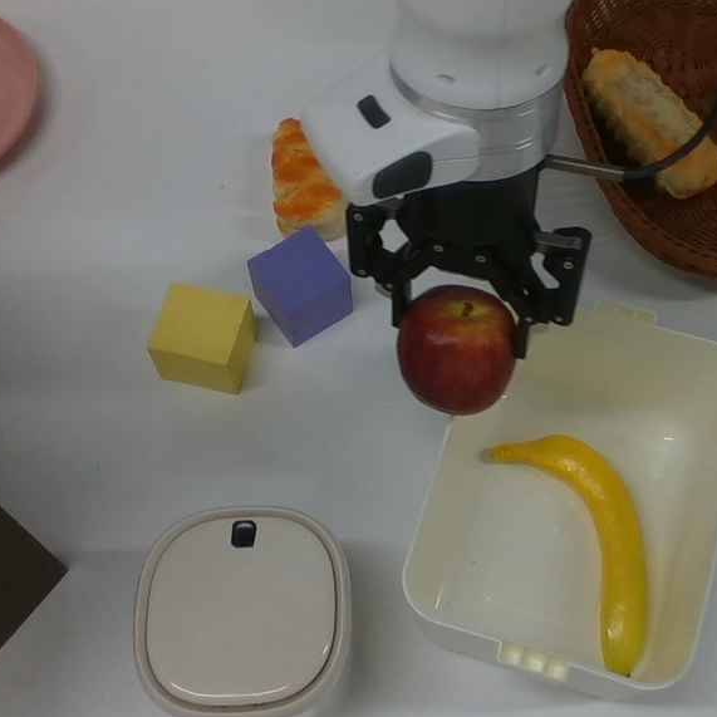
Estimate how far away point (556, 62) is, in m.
0.523
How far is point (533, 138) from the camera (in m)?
0.545
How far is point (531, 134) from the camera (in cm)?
54.2
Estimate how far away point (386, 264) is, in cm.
68.7
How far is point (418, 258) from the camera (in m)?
0.651
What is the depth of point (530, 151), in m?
0.551
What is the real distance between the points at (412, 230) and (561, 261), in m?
0.088
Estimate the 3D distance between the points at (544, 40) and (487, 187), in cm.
9.2
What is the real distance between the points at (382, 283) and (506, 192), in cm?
13.8
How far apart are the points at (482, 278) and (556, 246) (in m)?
0.047
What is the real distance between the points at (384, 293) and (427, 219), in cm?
11.4
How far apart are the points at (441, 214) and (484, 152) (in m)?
0.057
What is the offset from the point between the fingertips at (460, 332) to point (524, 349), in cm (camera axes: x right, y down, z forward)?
4.0, 1.1, -1.8
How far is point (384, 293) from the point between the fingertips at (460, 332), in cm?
5.7
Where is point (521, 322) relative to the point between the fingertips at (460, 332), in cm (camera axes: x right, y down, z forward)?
3.7, -0.5, -4.5
